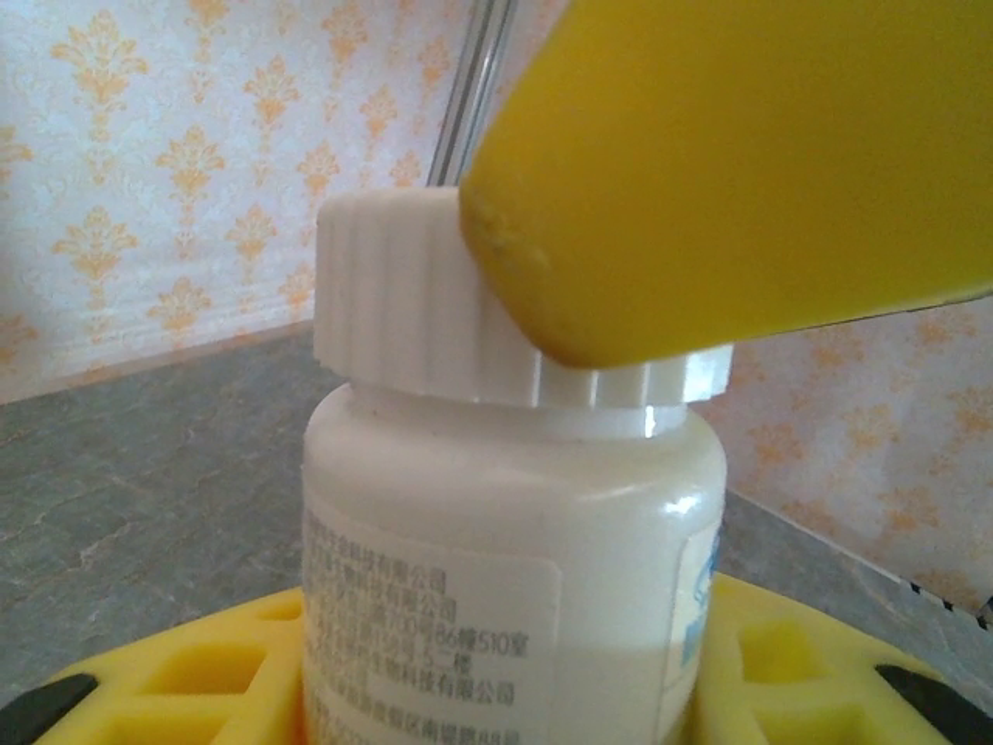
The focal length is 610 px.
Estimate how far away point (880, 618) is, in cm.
50.0
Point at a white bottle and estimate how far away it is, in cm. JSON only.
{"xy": [512, 511], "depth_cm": 5.0}
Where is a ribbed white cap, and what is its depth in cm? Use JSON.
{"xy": [408, 318], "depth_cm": 5.3}
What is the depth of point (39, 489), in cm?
35.2
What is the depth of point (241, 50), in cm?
46.5
